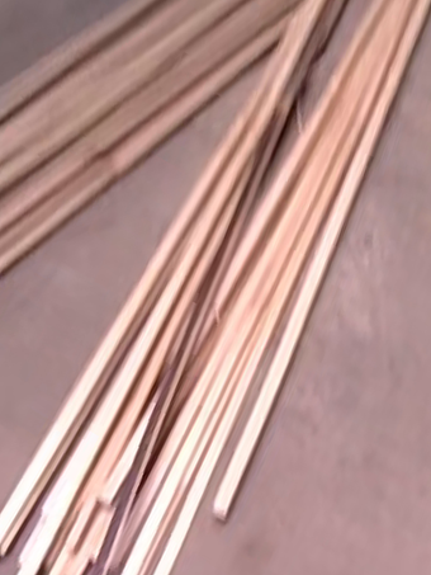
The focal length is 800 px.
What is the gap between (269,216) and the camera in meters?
0.75

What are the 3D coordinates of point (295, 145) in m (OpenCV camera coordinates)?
(0.078, -0.138, 0.778)

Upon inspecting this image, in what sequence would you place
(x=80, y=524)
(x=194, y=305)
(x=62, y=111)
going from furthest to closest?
1. (x=62, y=111)
2. (x=194, y=305)
3. (x=80, y=524)

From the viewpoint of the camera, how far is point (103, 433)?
64.7 cm

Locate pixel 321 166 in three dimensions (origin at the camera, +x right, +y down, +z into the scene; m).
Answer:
(0.102, -0.117, 0.776)

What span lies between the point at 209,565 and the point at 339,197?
1.163 feet

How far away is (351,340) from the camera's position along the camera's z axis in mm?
731

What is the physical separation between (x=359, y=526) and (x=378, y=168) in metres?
0.37

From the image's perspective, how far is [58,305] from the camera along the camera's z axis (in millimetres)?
729

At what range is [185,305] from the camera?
0.70m

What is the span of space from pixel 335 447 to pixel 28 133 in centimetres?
40.3

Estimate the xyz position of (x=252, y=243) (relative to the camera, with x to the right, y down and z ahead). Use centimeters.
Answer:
(3.4, -4.1, 73.6)

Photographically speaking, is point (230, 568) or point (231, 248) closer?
point (230, 568)

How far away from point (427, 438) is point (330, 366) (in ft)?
0.34

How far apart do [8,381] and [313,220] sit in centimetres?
31.6

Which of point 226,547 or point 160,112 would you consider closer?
point 226,547

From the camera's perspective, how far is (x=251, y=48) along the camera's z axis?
86.2 cm

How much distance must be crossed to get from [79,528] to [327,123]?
1.462ft

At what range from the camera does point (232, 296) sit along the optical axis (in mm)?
714

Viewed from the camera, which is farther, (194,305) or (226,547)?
(194,305)

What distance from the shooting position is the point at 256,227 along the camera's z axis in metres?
0.74

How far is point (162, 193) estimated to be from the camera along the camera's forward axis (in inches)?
31.37

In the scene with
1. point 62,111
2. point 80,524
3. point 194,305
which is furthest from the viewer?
point 62,111
